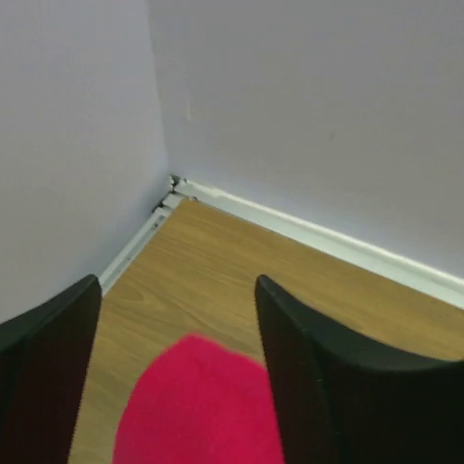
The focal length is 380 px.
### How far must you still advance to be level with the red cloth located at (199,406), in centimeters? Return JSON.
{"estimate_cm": 2.2}

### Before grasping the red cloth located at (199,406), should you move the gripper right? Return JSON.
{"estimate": true}

